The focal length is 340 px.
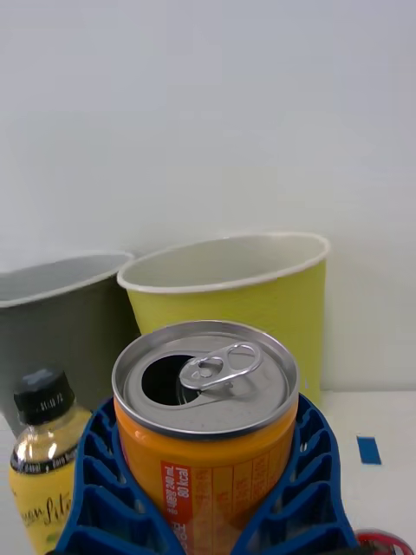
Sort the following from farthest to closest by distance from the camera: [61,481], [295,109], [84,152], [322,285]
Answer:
[84,152], [295,109], [322,285], [61,481]

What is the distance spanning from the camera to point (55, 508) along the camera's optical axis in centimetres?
18.8

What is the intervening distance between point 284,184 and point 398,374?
11.42 inches

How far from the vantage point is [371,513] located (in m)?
0.30

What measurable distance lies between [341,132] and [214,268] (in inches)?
8.10

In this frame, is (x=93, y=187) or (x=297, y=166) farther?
(x=93, y=187)

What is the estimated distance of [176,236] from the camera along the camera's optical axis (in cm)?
43.2

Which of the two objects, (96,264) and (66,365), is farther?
(96,264)

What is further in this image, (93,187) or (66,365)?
(93,187)

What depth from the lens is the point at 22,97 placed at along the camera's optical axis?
0.41 meters

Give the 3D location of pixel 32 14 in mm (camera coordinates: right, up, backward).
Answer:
(-197, 298, -381)

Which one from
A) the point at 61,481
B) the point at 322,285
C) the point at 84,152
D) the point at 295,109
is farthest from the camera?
the point at 84,152

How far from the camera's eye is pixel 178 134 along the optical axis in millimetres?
390

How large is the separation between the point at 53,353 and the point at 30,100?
30.9 cm

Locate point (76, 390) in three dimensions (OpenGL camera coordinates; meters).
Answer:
(-0.127, -0.110, -0.331)

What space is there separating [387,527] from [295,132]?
383 mm

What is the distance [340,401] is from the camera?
443mm

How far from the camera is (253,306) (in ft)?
0.83

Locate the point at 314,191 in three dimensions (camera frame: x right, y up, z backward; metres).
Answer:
(0.122, 0.099, -0.385)

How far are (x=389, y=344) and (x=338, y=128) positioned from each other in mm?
271

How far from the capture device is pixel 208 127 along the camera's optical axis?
1.252 feet

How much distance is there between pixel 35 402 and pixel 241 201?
11.82 inches

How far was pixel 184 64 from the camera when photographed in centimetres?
36.5
